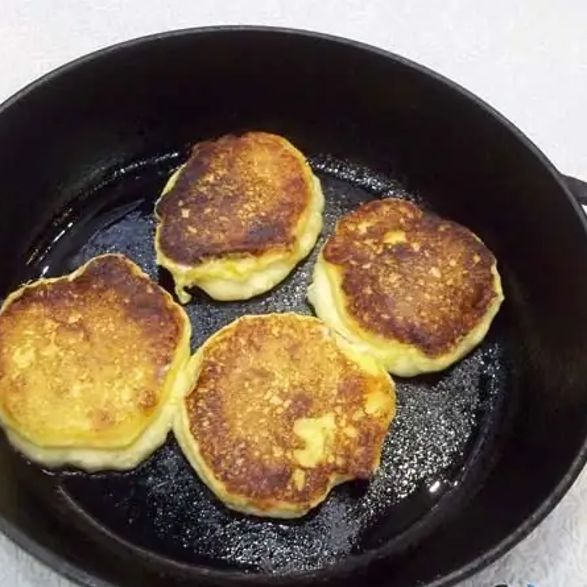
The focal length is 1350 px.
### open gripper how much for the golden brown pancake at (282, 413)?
8.0 cm

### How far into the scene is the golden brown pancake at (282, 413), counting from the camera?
53.3 cm

